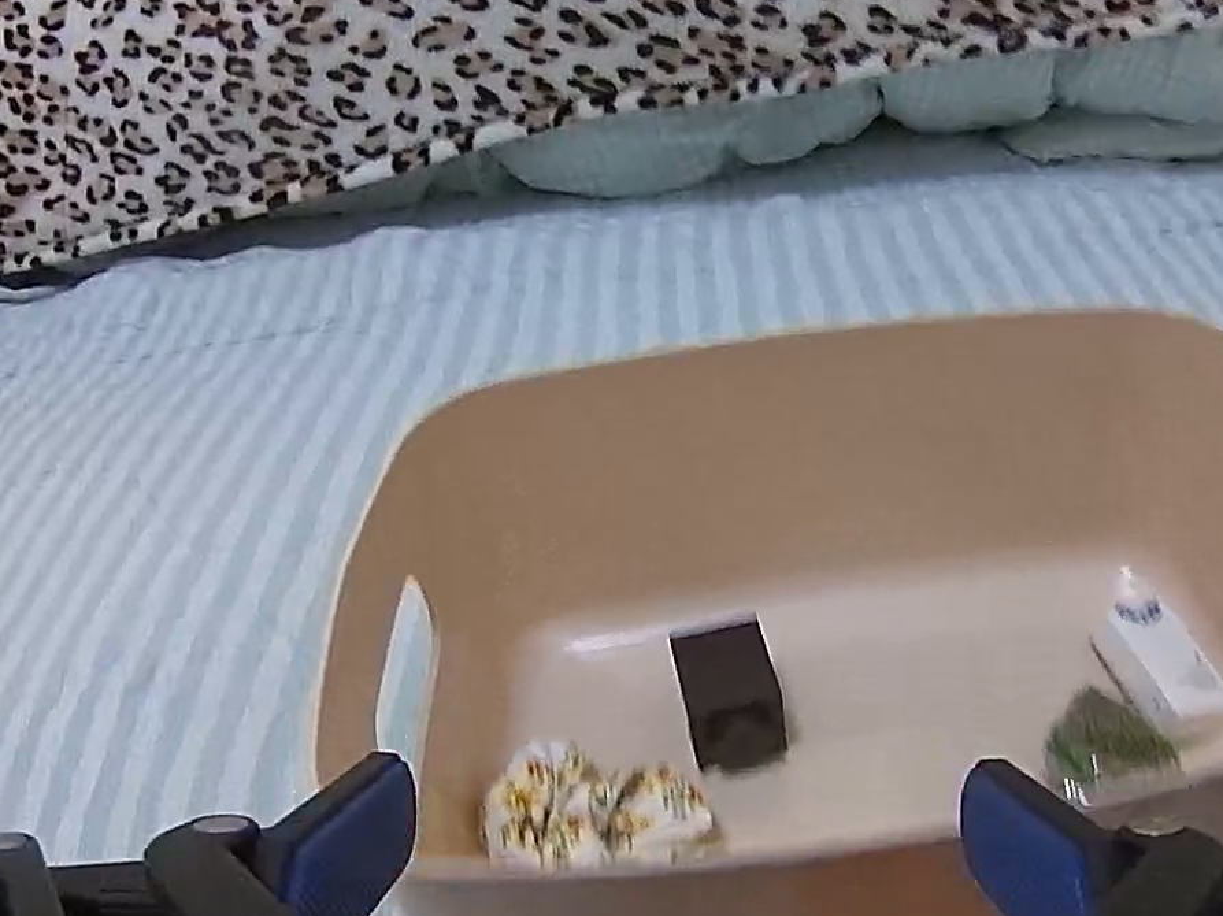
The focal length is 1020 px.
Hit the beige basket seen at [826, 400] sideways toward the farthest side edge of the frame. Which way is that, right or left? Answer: left
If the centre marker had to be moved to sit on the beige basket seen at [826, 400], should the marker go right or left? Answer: right
